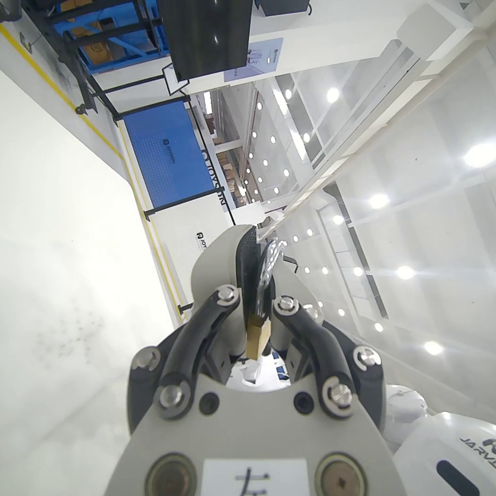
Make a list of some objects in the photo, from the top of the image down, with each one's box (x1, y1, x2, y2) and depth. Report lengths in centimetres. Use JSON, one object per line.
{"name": "cardboard box", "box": [60, 0, 113, 65], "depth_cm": 214.6}
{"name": "blue metal rack", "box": [52, 0, 169, 74], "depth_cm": 218.3}
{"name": "blue white poster", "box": [224, 38, 283, 82], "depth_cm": 290.8}
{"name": "blue banner panel", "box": [124, 101, 215, 208], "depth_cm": 311.3}

